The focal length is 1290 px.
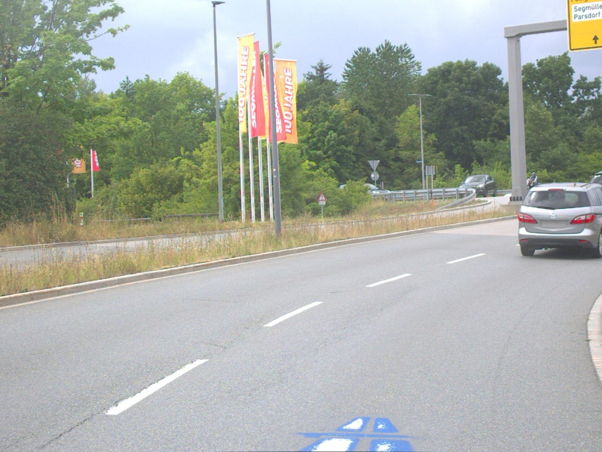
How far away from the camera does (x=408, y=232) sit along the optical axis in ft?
113

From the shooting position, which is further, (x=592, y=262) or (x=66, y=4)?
(x=66, y=4)

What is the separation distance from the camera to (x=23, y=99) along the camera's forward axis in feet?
124

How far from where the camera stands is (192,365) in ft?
38.1

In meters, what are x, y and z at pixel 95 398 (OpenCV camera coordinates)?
(-1.56, 1.29, 9.77)

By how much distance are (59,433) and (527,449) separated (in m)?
3.00

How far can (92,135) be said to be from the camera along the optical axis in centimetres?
3964

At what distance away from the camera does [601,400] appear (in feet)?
32.8

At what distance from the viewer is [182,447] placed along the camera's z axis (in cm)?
802

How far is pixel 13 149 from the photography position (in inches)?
1460

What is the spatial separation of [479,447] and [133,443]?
2.16 metres

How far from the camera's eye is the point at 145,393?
10.1m

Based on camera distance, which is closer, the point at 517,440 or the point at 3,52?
the point at 517,440

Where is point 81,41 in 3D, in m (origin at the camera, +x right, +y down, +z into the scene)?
(-6.48, -5.41, 38.05)

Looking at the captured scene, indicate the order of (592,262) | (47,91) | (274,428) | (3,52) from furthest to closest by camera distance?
(3,52)
(47,91)
(592,262)
(274,428)

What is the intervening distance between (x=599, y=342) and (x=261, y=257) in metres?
13.0

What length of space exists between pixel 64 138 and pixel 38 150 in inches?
40.5

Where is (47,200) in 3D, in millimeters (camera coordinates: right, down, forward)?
(-7485, -731, 38116)

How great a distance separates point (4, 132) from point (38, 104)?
2.62 m

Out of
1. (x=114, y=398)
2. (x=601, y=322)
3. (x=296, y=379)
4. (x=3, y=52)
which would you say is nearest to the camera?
(x=114, y=398)

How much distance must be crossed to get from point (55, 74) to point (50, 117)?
2582 millimetres

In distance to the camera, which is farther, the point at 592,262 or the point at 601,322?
the point at 592,262

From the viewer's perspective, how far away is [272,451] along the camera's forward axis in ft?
25.8
